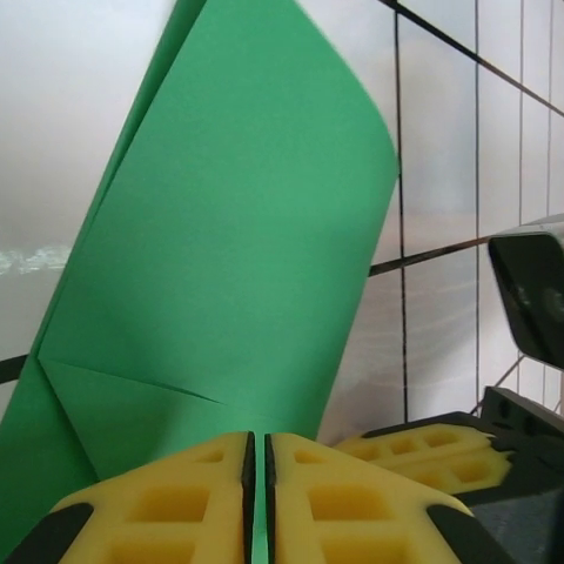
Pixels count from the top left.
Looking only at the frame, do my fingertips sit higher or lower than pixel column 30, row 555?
In the frame, the fingertips appear higher than pixel column 30, row 555.

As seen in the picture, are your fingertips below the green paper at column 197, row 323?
Yes.

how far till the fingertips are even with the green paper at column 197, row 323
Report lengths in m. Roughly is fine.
Looking down the gripper's axis, the fingertips are behind the green paper at column 197, row 323 by 0.03 m.

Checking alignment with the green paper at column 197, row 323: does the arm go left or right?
The lateral correction needed for the green paper at column 197, row 323 is to the left.

